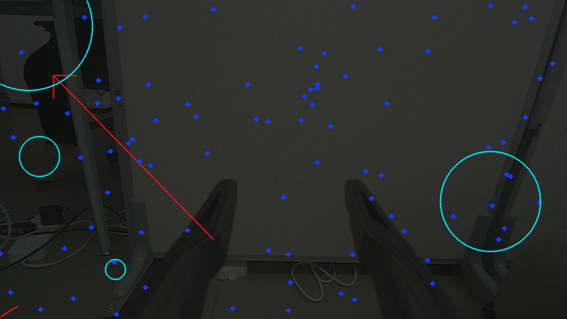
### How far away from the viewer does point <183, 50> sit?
0.635 meters

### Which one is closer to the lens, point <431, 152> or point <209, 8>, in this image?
Point <209, 8>

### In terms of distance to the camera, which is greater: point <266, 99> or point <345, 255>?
Point <345, 255>

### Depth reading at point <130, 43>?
0.631 meters

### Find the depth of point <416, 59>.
0.634 meters

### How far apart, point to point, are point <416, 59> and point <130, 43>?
0.630 meters

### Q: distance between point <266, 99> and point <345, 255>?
0.492 meters

